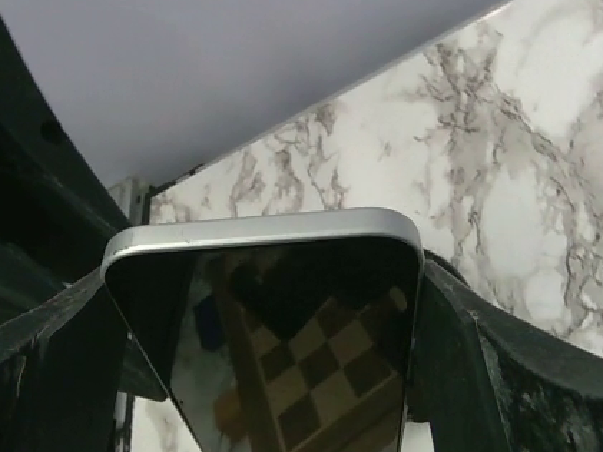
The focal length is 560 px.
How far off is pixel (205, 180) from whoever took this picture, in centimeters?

The depth is 58.6 centimeters.

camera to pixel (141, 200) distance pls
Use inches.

Approximately 26.1 inches.

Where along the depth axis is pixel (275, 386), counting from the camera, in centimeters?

Around 15.5 centimeters.

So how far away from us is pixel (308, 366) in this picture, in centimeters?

Roughly 14.8 centimeters.

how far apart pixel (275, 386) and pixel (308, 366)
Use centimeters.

Best guess: 1.3 centimeters.

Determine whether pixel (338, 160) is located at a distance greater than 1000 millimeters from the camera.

no

